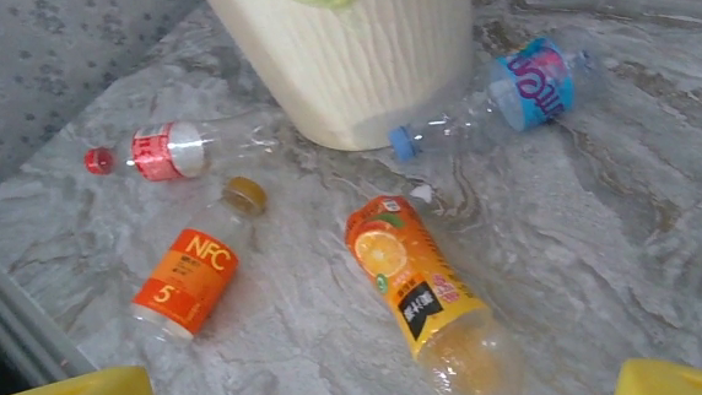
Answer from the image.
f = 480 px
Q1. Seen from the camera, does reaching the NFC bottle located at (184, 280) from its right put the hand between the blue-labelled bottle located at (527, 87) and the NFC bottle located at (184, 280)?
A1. yes

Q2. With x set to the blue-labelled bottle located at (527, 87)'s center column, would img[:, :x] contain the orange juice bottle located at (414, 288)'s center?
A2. yes

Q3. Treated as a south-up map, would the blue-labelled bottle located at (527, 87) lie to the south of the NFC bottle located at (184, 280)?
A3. yes

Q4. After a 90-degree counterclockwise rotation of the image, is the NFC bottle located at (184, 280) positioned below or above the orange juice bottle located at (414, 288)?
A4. below

